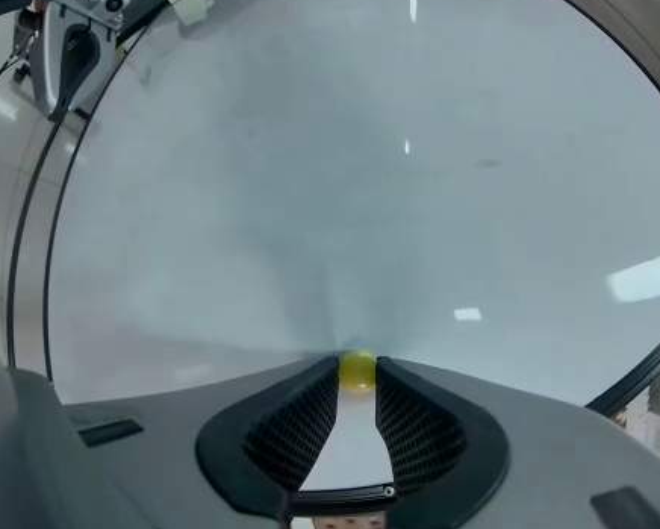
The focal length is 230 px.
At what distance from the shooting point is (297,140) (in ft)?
0.452

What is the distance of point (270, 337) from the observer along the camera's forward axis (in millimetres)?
121

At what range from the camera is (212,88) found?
6.88 inches

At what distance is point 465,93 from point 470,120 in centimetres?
2.7

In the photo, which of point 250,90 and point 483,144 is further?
point 250,90

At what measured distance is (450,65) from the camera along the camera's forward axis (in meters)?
0.121

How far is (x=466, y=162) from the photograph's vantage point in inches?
4.22

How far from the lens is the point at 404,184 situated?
115mm

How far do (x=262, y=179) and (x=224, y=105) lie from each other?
0.329ft

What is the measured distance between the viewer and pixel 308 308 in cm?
11.9

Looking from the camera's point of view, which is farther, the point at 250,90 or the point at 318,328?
the point at 250,90

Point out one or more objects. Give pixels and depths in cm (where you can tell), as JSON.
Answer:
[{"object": "large glossy white whiteboard", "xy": [403, 158], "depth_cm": 11.7}, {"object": "small round yellow magnet", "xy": [359, 372]}]

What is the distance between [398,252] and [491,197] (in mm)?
60

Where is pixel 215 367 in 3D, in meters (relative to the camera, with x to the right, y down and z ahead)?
(-0.069, 0.062, 0.127)

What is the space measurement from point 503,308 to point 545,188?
75mm

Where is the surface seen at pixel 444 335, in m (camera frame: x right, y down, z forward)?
(0.055, 0.036, 0.102)

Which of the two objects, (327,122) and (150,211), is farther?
(150,211)

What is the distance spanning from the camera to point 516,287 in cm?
9.5
